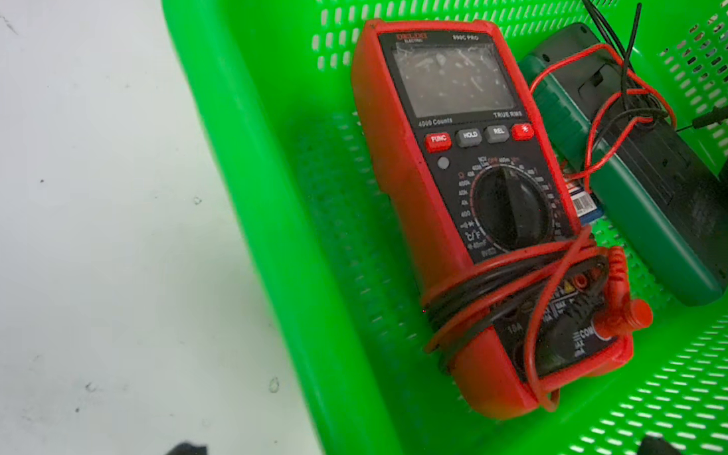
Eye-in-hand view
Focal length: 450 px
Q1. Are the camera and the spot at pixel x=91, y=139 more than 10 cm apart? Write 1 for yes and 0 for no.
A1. 1

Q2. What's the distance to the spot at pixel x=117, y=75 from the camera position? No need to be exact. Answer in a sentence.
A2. The depth is 23 cm.

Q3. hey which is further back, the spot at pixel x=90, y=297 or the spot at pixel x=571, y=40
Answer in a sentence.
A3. The more distant is the spot at pixel x=571, y=40.

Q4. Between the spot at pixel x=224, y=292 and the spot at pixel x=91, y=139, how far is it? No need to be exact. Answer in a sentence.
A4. That's roughly 9 cm.

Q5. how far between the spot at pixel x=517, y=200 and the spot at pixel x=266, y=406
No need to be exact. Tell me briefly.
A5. Looks like 13 cm.

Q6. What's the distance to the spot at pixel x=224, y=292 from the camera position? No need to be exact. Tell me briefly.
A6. Close to 20 cm.

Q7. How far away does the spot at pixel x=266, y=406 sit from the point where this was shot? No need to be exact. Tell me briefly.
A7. Estimated at 19 cm.

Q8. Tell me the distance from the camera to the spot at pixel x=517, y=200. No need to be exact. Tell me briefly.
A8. Maybe 18 cm.

